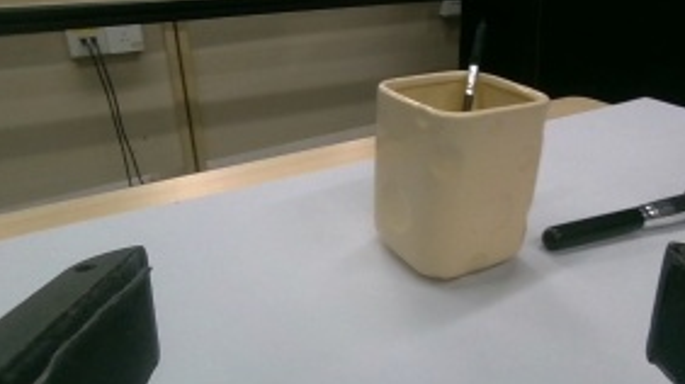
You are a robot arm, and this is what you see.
(1) The cup less wide than 0.06m?
[1] No [2] Yes
Solution: 1
(2) How much length does the cup have?
[1] 0.067m [2] 0.138m
Solution: 2
(3) How far off is the brush handle from whoever took this picture?
[1] 1.741m [2] 0.797m [3] 0.167m [4] 0.365m
Solution: 4
(4) Estimate depth: the cup.
[1] 0.279m [2] 0.144m [3] 0.075m [4] 0.538m
Solution: 1
